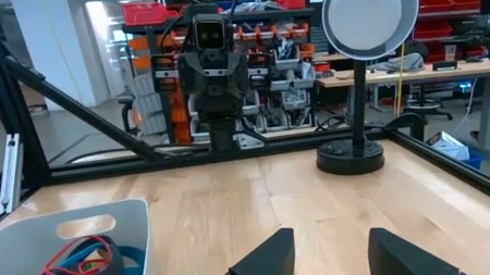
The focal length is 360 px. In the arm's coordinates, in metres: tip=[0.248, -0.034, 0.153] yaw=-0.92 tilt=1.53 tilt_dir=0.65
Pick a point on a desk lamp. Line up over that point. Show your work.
Desk lamp: pixel (370, 10)
Spot straight below the gripper: below the picture
Error right in the picture ≈ 0.093 m
Error up in the picture ≈ 0.411 m
Picture right, in the arm's axes = (cos(yaw), sin(yaw)) = (cos(-0.92), sin(-0.92)) = (0.606, -0.796)
Picture up, in the arm's axes = (-sin(yaw), cos(yaw)) = (0.796, 0.606)
Move = error right × picture right + error up × picture up = 0.093 × (0.606, -0.796) + 0.411 × (0.796, 0.606) = (0.384, 0.175) m
New position = tip + move = (0.248, -0.034) + (0.384, 0.175) = (0.632, 0.141) m
Length of the move = √(0.384² + 0.175²) = 0.422 m
Lined up before the move (within 0.02 m)? 0.422 ≥ 0.02, so no
